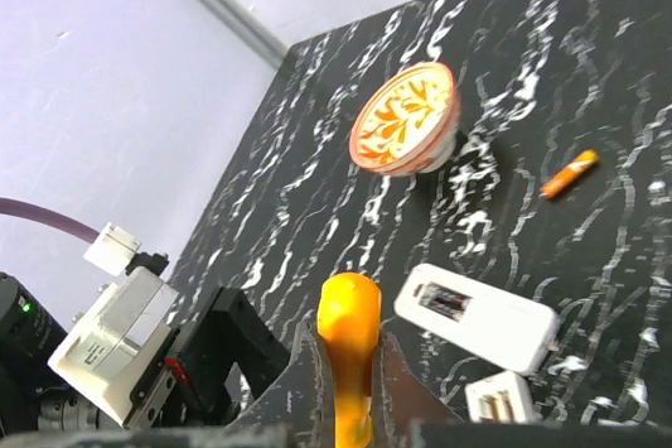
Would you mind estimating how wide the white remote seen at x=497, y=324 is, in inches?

roughly 1.9 in

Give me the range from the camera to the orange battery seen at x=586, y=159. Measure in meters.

0.360 m.

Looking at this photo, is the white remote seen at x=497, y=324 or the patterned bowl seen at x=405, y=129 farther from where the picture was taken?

The patterned bowl is further.

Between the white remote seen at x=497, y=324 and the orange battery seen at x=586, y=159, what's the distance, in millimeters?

Straight line: 141 mm.

